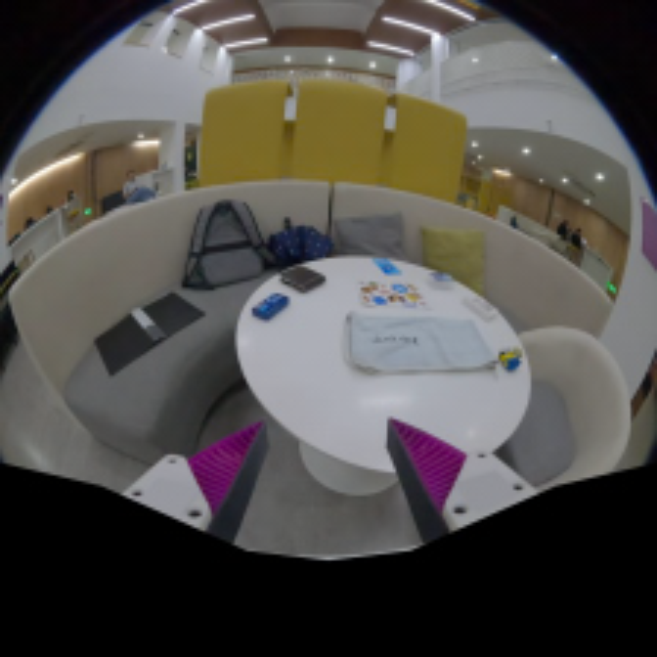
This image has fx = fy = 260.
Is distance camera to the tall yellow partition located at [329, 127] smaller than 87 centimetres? no
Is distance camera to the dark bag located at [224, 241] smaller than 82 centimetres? no
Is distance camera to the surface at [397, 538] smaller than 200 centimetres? yes
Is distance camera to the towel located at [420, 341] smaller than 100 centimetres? yes
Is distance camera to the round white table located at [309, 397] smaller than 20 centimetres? no
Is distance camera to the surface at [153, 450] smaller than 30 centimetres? no
